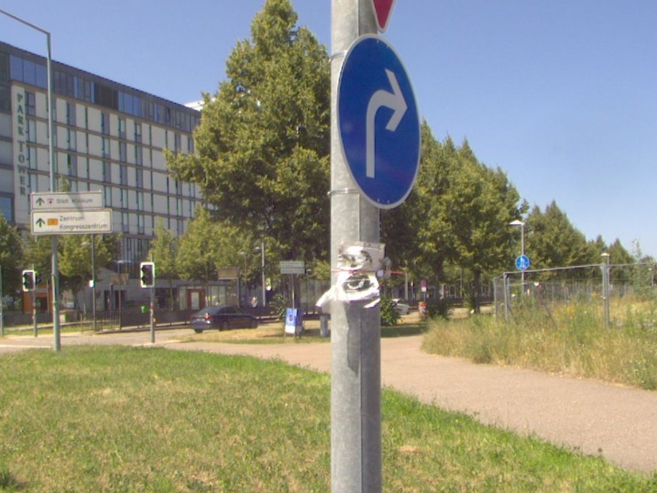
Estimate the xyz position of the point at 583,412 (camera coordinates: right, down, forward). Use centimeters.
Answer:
(322, 202, 905)

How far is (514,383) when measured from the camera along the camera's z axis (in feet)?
39.0

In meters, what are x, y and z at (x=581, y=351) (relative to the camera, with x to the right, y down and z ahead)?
(4.53, 1.82, 12.94)

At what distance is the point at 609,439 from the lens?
7.39 metres

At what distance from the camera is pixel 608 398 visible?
1010 cm

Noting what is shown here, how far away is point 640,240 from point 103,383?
206 feet

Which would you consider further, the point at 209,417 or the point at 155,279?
the point at 155,279

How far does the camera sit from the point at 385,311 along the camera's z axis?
40.2 metres

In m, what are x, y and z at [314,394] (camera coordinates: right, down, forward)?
(-0.21, 2.01, 9.92)

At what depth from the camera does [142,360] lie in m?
18.0

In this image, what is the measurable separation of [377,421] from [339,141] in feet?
17.7

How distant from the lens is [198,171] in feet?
93.0

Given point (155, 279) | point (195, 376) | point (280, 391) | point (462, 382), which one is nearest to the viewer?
point (280, 391)

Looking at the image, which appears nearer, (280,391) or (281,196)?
(280,391)

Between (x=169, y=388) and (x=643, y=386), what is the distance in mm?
7374

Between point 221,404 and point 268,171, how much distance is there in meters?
19.2

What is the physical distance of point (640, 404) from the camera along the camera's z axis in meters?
9.51

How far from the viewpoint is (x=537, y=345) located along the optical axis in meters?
14.0

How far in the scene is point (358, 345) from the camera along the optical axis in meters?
22.8

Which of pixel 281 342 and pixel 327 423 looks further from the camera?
pixel 281 342

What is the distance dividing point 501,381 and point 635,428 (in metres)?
4.28

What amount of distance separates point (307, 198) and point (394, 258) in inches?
623

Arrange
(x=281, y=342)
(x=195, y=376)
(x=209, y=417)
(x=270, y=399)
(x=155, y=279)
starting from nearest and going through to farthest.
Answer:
1. (x=209, y=417)
2. (x=270, y=399)
3. (x=195, y=376)
4. (x=281, y=342)
5. (x=155, y=279)
